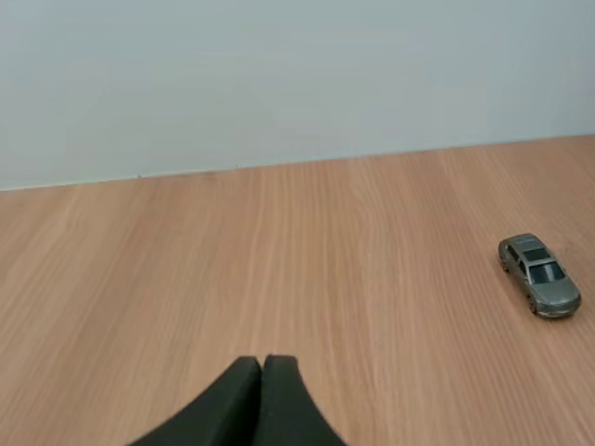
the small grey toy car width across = 3 cm
